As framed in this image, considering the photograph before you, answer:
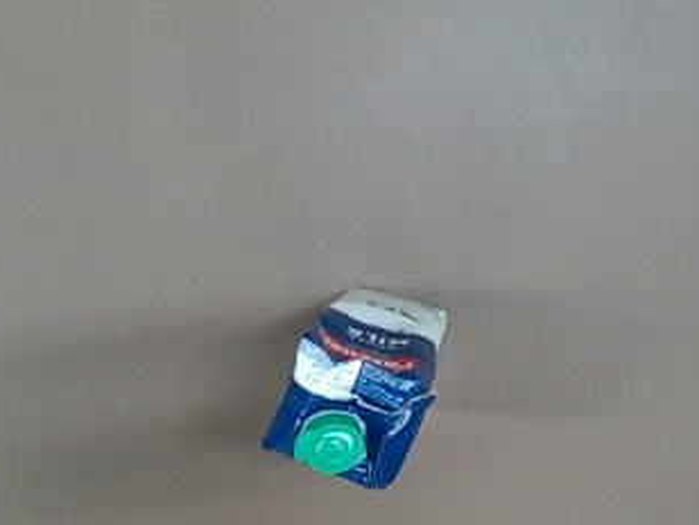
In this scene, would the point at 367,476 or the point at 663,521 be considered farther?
the point at 663,521

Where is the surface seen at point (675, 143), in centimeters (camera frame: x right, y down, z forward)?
(22.6, -8.2, 60.3)

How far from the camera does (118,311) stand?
63.9cm

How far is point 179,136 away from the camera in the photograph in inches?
24.46

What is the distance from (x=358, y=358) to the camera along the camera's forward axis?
0.442m

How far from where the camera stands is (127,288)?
63.7cm

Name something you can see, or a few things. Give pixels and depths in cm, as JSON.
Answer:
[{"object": "milk", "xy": [363, 399], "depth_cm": 43.1}]

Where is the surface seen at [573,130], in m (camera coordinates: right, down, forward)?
(0.156, -0.092, 0.605)

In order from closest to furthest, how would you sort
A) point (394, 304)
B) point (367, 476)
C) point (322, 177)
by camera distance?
point (367, 476) → point (394, 304) → point (322, 177)

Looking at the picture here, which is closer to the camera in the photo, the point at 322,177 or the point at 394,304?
the point at 394,304

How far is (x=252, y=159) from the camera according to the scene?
0.620 metres

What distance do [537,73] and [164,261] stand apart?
0.965 feet

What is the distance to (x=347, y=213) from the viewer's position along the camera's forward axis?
621mm

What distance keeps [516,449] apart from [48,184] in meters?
0.388

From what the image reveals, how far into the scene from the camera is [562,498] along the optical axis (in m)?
0.638

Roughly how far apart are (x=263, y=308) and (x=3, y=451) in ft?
0.742

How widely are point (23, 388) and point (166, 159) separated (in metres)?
0.201

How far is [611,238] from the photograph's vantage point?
61.3cm
